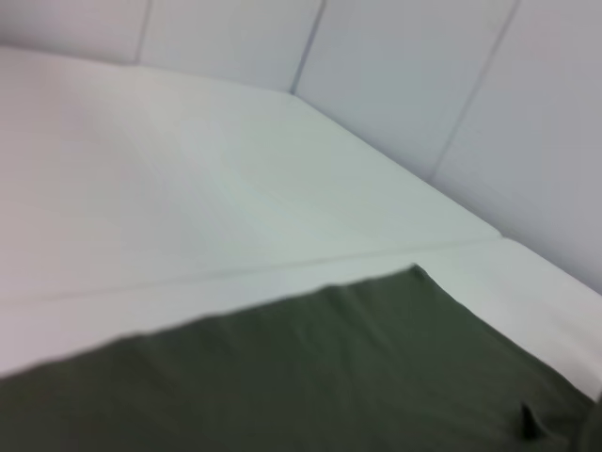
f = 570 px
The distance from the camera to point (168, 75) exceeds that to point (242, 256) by eighteen inches.
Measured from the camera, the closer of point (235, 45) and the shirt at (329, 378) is the shirt at (329, 378).
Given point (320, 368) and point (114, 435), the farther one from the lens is point (320, 368).
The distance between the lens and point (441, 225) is thirty-five inches.
